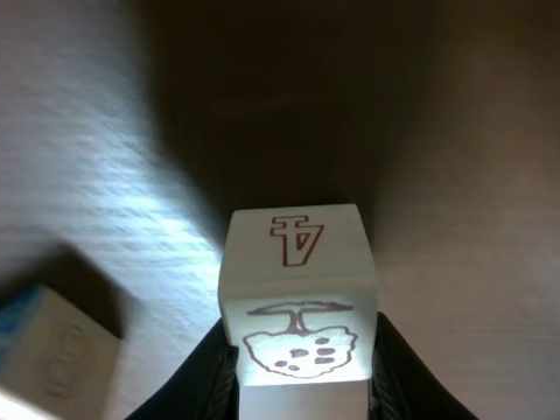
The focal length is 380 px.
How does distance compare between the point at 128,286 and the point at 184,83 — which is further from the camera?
the point at 128,286

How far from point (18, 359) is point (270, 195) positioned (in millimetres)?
68

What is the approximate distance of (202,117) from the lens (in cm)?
8.2

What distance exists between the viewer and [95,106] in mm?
80

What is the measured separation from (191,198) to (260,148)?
0.021 meters

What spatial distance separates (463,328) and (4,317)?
138 mm

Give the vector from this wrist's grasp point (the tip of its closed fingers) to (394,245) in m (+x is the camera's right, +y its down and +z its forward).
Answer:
(0.029, -0.024, 0.011)

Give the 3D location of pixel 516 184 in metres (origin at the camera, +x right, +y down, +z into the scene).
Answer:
(0.064, -0.007, 0.099)

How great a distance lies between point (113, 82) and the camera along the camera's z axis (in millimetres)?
77

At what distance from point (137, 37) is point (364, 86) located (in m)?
0.047

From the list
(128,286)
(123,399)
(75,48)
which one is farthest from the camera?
(123,399)

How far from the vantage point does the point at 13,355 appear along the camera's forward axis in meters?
0.086

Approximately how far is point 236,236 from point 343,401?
0.094m

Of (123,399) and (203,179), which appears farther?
(123,399)

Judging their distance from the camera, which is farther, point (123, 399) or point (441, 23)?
point (123, 399)

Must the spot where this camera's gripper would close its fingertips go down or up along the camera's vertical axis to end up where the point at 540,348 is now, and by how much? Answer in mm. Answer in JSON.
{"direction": "down", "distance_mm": 18}

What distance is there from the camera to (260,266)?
0.260 ft

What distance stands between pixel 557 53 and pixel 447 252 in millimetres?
57

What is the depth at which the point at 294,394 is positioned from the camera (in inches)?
5.44

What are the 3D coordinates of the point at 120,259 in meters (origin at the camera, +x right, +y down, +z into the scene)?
(-0.041, 0.013, 0.100)

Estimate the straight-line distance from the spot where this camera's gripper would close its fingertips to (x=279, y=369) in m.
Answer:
0.011

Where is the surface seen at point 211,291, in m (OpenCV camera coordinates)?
(-0.019, 0.023, 0.108)

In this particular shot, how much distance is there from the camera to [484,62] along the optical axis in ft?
0.266

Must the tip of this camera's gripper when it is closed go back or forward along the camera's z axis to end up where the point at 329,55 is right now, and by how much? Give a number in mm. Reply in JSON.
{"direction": "back", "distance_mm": 17}

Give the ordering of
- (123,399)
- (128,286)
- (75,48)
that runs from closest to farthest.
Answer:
(75,48)
(128,286)
(123,399)

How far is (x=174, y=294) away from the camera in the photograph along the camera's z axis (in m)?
0.108

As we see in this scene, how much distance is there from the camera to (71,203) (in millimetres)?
91
